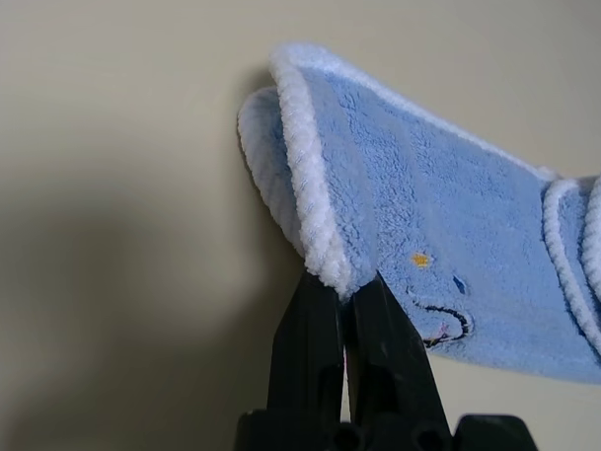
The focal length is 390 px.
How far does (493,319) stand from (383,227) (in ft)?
0.194

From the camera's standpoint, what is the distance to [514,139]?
244 millimetres

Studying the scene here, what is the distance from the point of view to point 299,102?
10.8 cm

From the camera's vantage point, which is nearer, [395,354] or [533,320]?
[395,354]

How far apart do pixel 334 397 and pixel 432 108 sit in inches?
6.85

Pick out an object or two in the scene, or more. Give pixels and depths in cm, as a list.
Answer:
- white hem [314, 231]: 9.5 cm
- small dark embroidered motif [440, 319]: 13.1 cm

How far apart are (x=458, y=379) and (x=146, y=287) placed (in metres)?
0.121

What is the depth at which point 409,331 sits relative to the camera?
8.2 cm

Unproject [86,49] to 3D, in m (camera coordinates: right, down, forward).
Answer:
(-0.065, -0.053, 0.117)

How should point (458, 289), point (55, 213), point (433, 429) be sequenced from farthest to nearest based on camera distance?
1. point (458, 289)
2. point (55, 213)
3. point (433, 429)

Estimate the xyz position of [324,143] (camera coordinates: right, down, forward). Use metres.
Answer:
(0.006, -0.022, 0.105)

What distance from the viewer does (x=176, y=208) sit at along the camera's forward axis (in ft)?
0.383

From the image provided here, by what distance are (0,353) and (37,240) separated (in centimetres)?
2.8

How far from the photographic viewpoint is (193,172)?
123 mm

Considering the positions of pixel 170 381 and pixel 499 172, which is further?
pixel 499 172

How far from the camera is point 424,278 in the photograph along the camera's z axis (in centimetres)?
13.3

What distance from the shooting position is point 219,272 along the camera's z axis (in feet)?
0.390

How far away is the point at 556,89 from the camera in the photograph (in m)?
0.318
